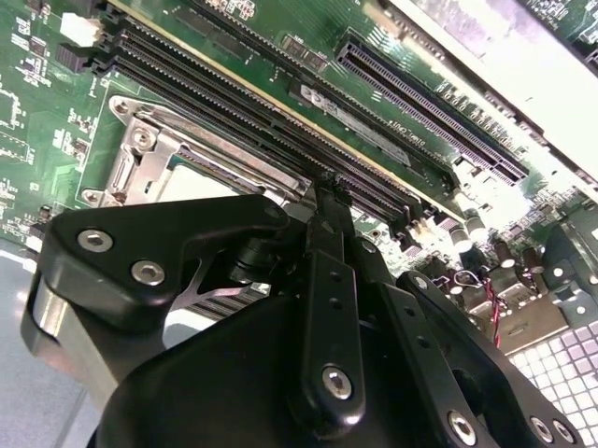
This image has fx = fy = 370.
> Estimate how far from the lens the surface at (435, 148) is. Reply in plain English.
Measured from the camera, the surface at (435, 148) is 151 mm away.
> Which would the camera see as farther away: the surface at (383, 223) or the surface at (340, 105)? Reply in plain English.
Between the surface at (383, 223) and the surface at (340, 105), the object deeper in the scene is the surface at (383, 223).
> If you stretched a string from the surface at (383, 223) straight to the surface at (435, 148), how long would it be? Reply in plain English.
Measured point to point, the surface at (383, 223) and the surface at (435, 148) are 45 mm apart.
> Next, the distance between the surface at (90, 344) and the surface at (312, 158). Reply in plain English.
Measured point to point, the surface at (90, 344) and the surface at (312, 158) are 110 mm apart.
